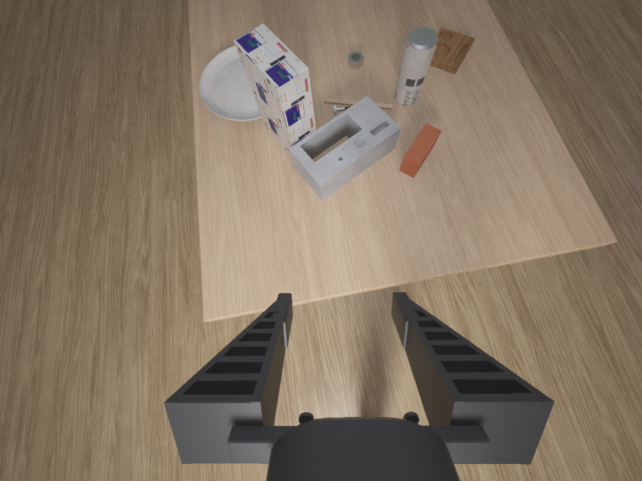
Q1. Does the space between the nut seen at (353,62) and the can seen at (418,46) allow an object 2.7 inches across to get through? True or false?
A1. true

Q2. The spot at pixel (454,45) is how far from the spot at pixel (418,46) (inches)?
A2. 8.7

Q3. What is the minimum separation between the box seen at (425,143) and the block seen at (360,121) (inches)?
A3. 1.2

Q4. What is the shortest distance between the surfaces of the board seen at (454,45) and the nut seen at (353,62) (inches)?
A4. 5.1

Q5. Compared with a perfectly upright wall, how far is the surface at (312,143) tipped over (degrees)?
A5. 1

